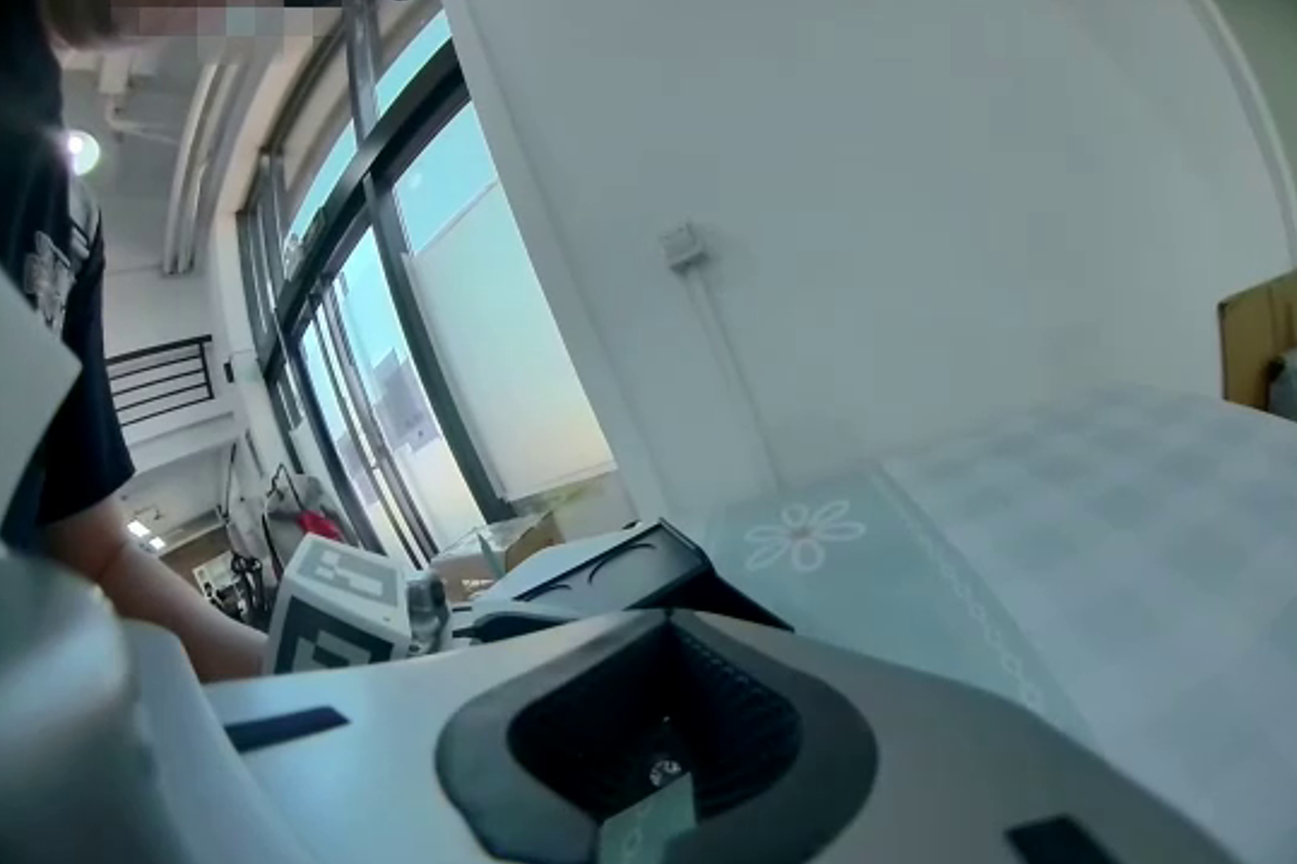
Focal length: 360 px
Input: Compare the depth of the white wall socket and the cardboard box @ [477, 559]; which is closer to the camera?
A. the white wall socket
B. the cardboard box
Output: A
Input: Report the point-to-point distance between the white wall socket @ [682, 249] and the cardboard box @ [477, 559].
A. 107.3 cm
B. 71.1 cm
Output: A
